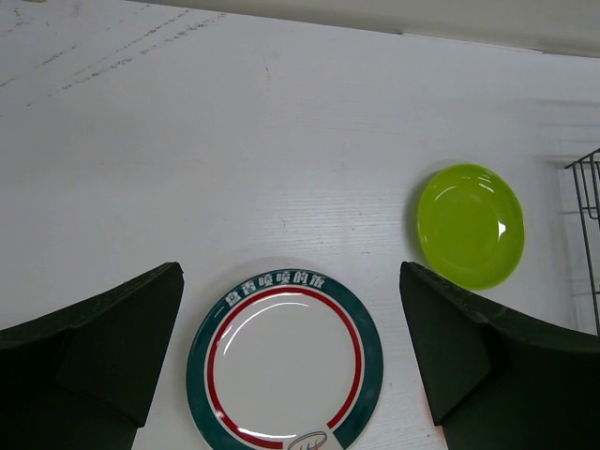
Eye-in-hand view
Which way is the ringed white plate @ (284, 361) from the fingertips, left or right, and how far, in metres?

left: 0.012 m

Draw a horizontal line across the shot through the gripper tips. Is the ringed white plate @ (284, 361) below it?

yes

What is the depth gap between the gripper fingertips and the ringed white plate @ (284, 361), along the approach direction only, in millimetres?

about 49 mm

